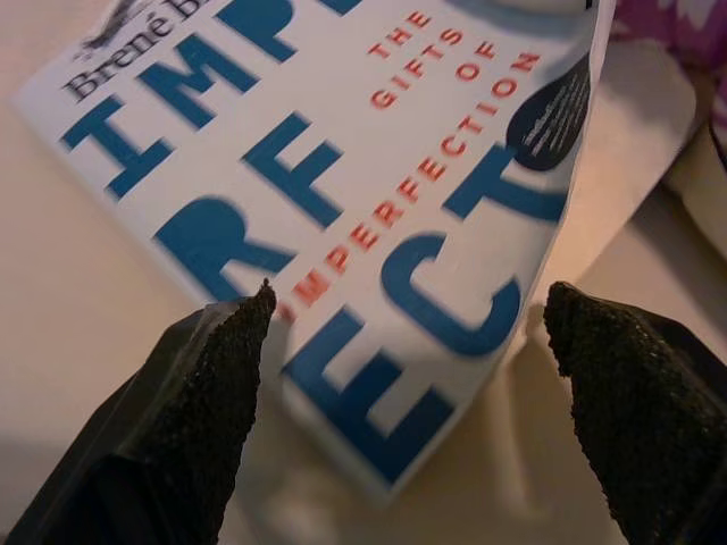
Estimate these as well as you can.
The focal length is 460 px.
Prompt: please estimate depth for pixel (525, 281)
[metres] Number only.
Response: 0.114

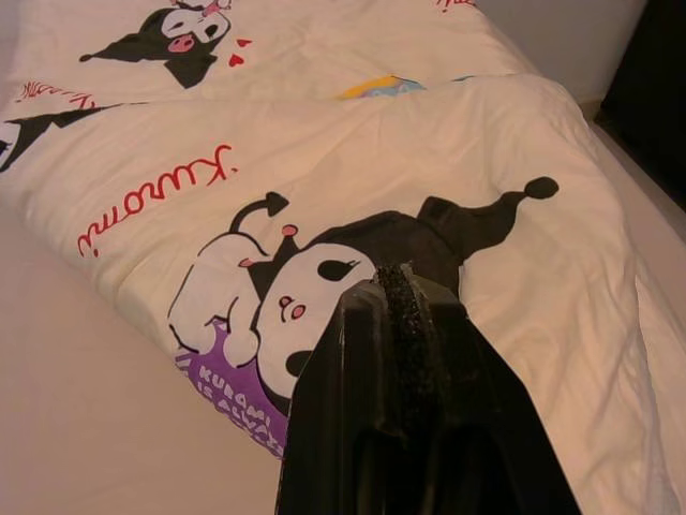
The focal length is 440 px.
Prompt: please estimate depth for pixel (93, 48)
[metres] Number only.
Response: 0.630

